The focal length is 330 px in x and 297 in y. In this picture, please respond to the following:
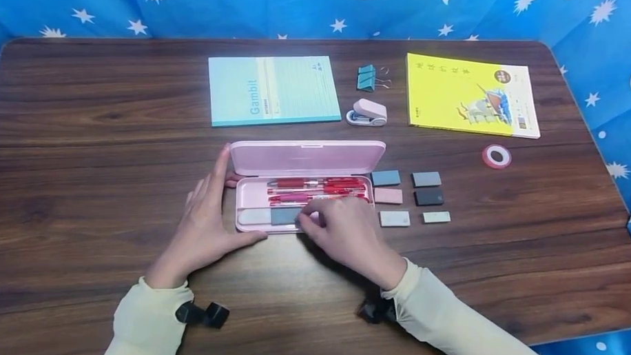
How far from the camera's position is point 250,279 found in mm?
453

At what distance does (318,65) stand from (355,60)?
0.246ft

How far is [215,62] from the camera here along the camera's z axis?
56.2cm

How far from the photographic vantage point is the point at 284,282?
18.04 inches

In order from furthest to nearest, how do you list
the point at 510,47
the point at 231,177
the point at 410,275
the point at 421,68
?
1. the point at 510,47
2. the point at 421,68
3. the point at 231,177
4. the point at 410,275

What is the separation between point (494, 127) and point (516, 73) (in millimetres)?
149

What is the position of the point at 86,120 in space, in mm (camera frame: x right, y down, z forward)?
(-357, -99, 521)

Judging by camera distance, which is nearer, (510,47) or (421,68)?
(421,68)

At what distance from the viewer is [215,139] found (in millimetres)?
525

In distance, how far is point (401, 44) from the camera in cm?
64.6

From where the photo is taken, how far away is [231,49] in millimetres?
600

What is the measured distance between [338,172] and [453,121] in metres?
0.234

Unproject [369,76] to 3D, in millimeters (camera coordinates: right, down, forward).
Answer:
(94, -196, 579)

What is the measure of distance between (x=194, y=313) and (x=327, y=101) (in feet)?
1.307

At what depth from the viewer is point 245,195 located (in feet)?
1.590

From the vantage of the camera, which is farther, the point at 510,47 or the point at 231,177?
the point at 510,47

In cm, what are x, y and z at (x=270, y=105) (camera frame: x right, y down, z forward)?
(-7.4, -13.2, 54.6)

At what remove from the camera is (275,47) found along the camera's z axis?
609 mm

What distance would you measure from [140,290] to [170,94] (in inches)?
13.76

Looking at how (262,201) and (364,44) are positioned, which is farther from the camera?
(364,44)

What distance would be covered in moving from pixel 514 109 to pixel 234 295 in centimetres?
58.3

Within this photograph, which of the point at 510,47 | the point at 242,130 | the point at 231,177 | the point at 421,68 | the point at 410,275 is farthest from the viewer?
the point at 510,47

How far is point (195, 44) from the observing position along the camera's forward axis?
0.592 meters
